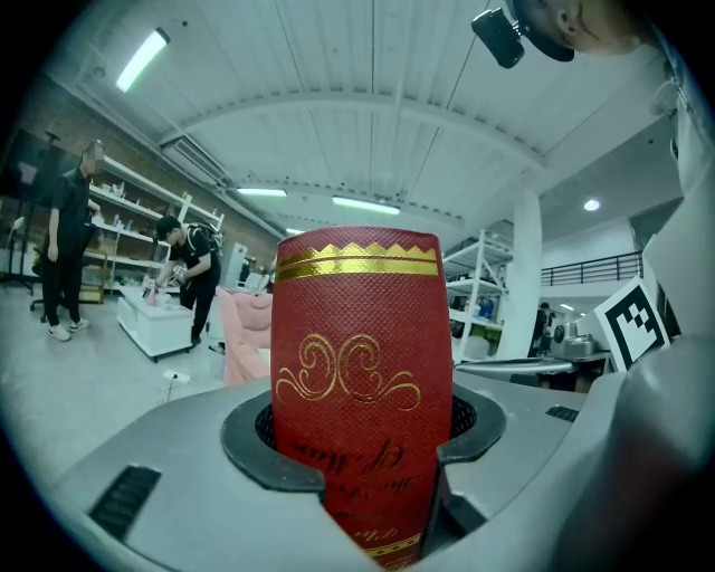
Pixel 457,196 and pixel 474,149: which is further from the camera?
pixel 457,196
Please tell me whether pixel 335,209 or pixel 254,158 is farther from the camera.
pixel 335,209
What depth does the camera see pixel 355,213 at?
389 cm
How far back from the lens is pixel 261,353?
85 cm
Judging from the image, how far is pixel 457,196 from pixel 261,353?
316 cm
